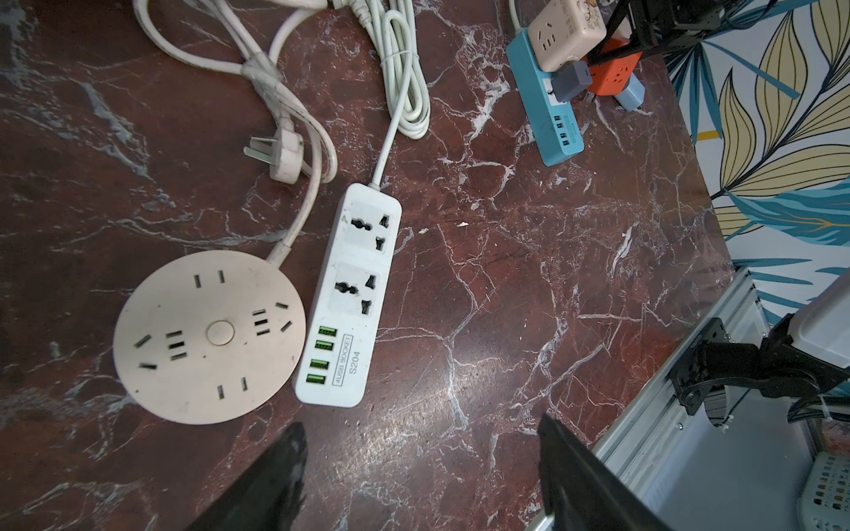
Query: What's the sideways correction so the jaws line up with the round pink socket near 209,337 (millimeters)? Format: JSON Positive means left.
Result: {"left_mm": 134}
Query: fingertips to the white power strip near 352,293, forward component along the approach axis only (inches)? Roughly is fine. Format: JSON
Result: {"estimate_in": 5}
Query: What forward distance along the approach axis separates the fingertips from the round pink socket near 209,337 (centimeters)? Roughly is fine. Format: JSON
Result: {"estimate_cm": 8}
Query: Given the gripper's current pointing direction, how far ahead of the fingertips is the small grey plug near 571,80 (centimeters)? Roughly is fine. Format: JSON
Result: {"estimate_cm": 35}
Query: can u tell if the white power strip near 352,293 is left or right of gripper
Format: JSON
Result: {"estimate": "left"}
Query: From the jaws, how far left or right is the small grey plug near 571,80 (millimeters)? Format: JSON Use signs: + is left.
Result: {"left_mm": -180}
